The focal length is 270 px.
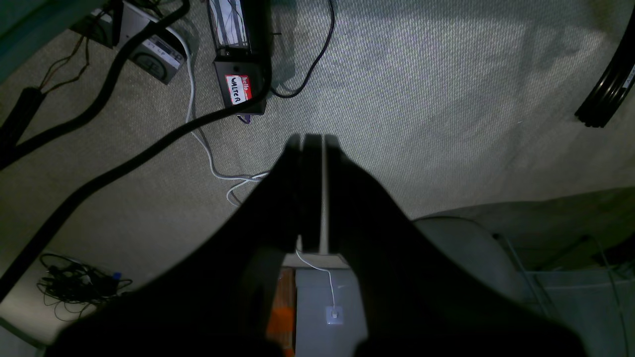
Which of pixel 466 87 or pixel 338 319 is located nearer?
pixel 466 87

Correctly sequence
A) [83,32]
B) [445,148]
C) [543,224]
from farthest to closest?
[543,224] > [445,148] > [83,32]

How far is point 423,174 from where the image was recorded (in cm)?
91.5

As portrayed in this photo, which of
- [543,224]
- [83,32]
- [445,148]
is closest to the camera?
[83,32]

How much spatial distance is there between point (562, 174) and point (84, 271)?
2.162 metres

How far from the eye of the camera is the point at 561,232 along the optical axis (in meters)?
1.195

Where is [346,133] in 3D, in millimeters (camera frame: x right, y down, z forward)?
(82, -131, 788)

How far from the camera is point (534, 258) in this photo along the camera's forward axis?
136.8cm

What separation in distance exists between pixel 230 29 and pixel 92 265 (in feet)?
4.816

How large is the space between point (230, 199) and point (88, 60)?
557mm

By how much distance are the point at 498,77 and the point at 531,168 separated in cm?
41.2

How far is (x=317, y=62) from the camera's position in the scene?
0.639 m

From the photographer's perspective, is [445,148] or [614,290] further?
[614,290]

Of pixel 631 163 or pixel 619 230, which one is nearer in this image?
pixel 631 163

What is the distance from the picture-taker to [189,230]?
114.9 centimetres

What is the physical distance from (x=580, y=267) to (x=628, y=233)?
1.061 ft

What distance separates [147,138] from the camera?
81.5 cm

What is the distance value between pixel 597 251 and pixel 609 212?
37.2 cm

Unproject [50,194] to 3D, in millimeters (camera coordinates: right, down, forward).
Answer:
(-978, 56, 982)

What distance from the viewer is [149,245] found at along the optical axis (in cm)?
123.4

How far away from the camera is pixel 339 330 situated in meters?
1.353

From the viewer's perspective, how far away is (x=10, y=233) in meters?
1.133

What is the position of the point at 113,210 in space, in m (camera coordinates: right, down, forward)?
(-0.796, 0.123, 1.054)
